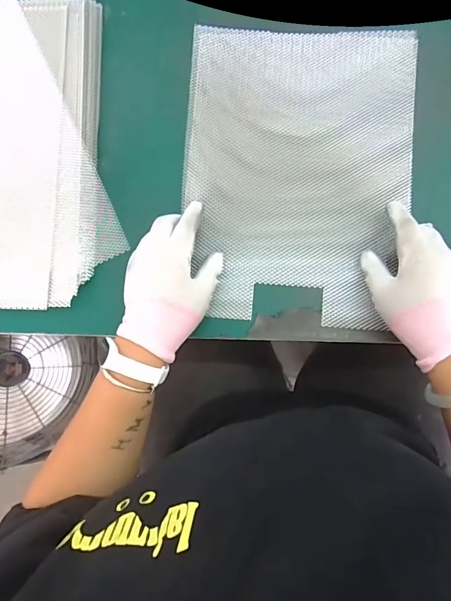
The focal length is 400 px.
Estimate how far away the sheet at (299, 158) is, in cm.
44.2
